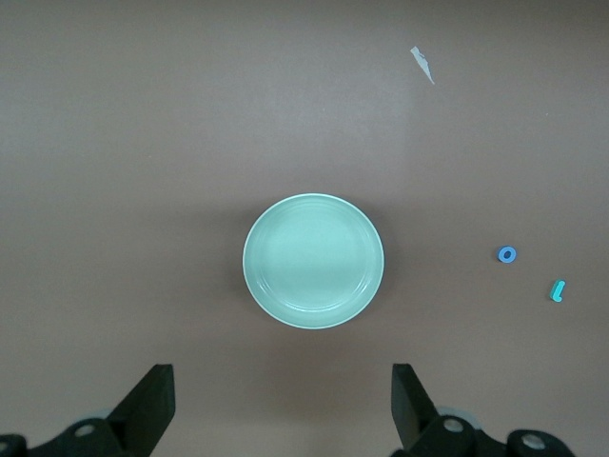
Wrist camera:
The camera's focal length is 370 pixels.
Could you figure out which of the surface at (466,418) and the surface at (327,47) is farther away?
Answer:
The surface at (466,418).
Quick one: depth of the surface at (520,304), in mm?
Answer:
About 554 millimeters.
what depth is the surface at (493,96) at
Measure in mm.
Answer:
About 492 millimeters.
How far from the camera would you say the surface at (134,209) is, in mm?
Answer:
About 529 millimeters.
